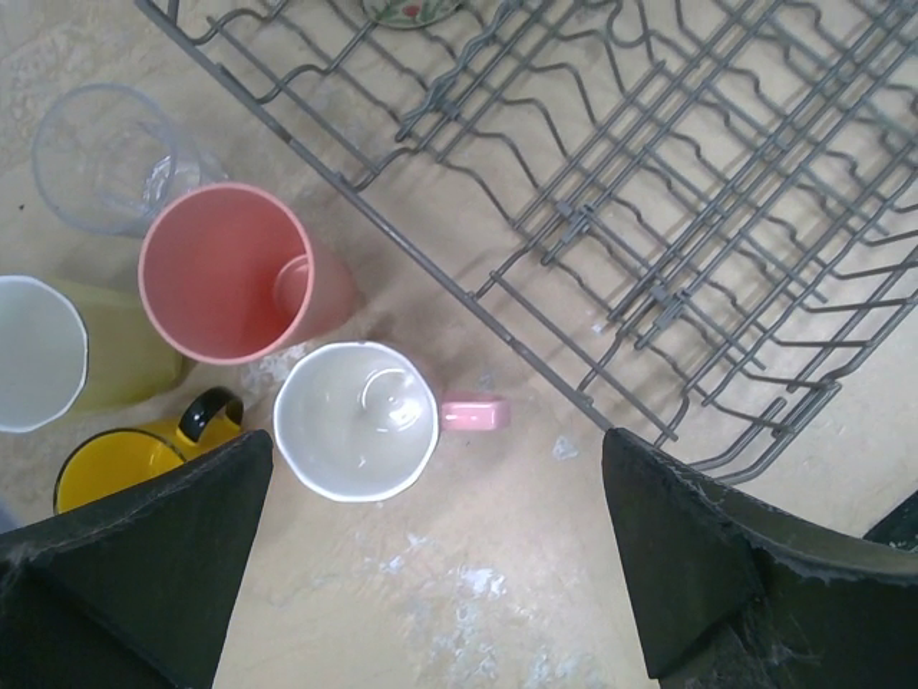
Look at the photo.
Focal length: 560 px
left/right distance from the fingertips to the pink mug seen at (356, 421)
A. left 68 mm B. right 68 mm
A
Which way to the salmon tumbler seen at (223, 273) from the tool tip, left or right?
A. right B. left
B
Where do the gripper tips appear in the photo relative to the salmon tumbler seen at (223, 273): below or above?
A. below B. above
A
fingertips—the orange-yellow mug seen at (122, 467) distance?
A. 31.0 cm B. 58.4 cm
A
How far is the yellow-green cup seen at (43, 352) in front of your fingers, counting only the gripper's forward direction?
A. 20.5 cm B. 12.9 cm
B
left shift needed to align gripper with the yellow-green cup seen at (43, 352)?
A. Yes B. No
A
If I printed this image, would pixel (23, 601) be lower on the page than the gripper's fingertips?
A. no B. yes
B
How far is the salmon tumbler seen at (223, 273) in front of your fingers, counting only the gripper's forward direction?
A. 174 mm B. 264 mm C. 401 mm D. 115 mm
A
